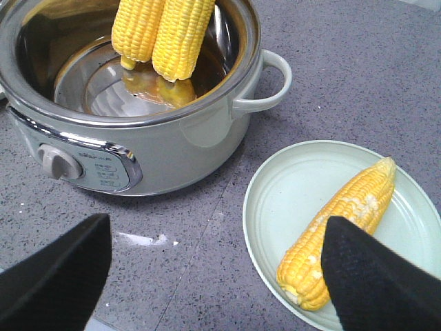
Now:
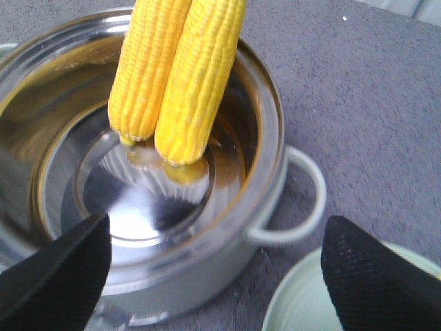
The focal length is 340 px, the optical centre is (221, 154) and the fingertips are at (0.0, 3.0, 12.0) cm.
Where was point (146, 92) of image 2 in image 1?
[146, 15]
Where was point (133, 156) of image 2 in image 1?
[132, 81]
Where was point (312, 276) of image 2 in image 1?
[284, 168]
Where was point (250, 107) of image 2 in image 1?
[233, 27]
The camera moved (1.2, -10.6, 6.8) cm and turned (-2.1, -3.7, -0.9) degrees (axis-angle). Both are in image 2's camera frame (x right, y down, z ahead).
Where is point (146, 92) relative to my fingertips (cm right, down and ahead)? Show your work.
Same point in image 1: (146, 15)
Lens distortion: small
With the camera's turn undone = (146, 15) rotated by (2.1, 3.7, 0.9) degrees = (170, 1)
Parallax in y = 1 - 92 = -91 px
Pixels from centre = 1 - 154 = -153 px
Depth = (focal length * move down - pixels from centre * move ahead) / parallax = (340 * (-10.6) - (-153) * 6.8) / (-91) = (-3604 - (-1040.4)) / (-91) = -2563.6 / (-91) = 28.2 cm
Right of the camera = (x - centre x) * depth / focal length = (146 - 221) * 28.2 / 340 = -6.2 cm
Down from the camera = (y - centre y) * depth / focal length = (92 - 154) * 28.2 / 340 = -5.1 cm
Offset = (right, down, depth) - fingertips = (-6.2, -5.1, 28.2) - (0.0, 3.0, 12.0) = (-6.2, -8.1, 16.2) cm
If I closed now, would that point be between the fingertips? no
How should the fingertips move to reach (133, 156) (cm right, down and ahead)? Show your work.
Same point in image 1: (132, 81)
Lens distortion: small
With the camera's turn undone = (132, 81) rotated by (2.1, 3.7, 0.9) degrees = (156, 68)
Parallax in y = 68 - 156 = -88 px
Pixels from centre = 68 - 154 = -86 px
Depth = (focal length * move down - pixels from centre * move ahead) / parallax = (340 * (-10.6) - (-86) * 6.8) / (-88) = (-3604 - (-584.8)) / (-88) = -3019.2 / (-88) = 34.3 cm
Right of the camera = (x - centre x) * depth / focal length = (133 - 221) * 34.3 / 340 = -8.9 cm
Down from the camera = (y - centre y) * depth / focal length = (156 - 154) * 34.3 / 340 = 0.2 cm
Offset = (right, down, depth) - fingertips = (-8.9, 0.2, 34.3) - (0.0, 3.0, 12.0) = (-8.9, -2.8, 22.3) cm
If I closed now, would that point be between the fingertips? no
